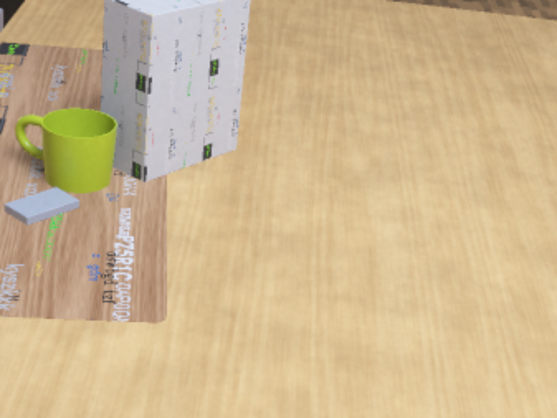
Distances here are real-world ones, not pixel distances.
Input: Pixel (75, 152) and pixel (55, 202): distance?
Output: 0.053 meters
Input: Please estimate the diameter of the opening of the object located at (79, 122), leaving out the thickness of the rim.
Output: 0.070 meters
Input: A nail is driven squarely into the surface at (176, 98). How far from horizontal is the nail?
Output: 0°
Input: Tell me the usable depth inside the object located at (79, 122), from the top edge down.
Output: 0.058 meters
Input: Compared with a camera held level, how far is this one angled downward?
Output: 27°
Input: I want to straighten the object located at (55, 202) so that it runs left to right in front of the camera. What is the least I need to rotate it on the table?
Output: 48°
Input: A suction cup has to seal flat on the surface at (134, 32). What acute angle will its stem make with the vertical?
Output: 90°
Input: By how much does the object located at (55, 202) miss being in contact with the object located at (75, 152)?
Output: 0.010 meters
